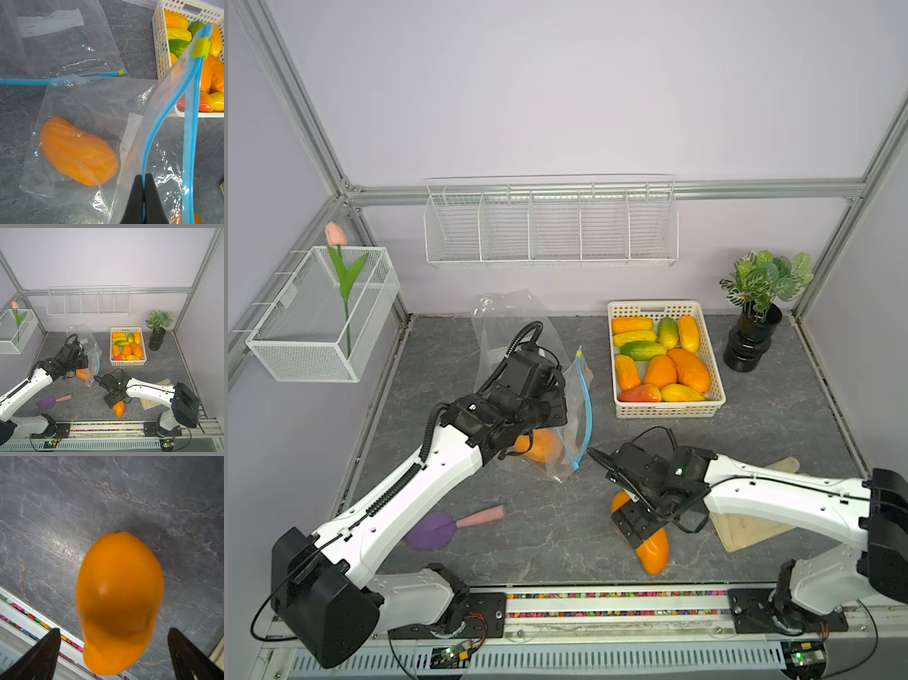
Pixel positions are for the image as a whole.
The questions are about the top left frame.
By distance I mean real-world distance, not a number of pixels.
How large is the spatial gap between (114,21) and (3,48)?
0.27m

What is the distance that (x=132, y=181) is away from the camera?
5.88 inches

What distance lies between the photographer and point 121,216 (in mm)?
252

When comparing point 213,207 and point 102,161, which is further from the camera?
point 213,207

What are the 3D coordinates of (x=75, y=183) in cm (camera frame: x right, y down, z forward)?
(-6.9, 13.5, 27.9)

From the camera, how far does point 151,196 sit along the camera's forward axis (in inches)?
2.76

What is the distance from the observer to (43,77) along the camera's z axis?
0.32 metres

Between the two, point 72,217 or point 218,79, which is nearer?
point 72,217

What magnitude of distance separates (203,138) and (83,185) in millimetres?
336

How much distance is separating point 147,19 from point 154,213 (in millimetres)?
482

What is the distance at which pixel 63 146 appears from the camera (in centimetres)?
25.6

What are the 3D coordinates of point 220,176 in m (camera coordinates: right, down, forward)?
(0.311, 0.178, 0.306)

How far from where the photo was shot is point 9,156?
0.28 metres

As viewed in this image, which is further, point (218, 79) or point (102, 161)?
point (218, 79)

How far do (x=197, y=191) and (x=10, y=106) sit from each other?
46.6cm

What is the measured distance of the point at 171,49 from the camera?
0.33 metres

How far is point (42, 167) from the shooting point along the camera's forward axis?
0.28 metres
